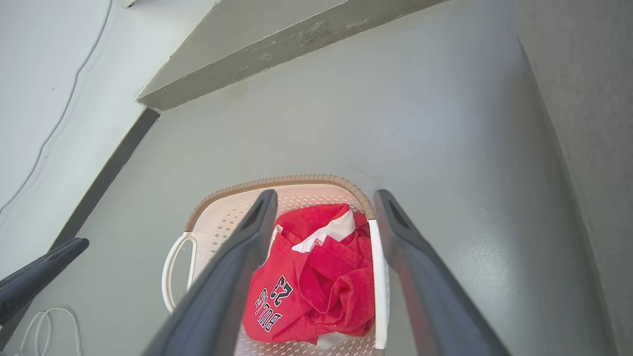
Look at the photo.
Query: From where the camera is, is the spot at (x=588, y=146) the more distant one compared to the spot at (x=57, y=184)?
a: Yes
b: No
Result: b
Query: Tell me the distance between the spot at (x=56, y=78) and the spot at (x=47, y=154).
a: 0.135 metres
b: 0.235 metres
c: 0.408 metres
d: 0.078 metres
Result: b
Query: how far between the spot at (x=588, y=146) and the spot at (x=578, y=162)
a: 0.022 metres
b: 0.002 metres
c: 0.005 metres
d: 0.011 metres
Result: a
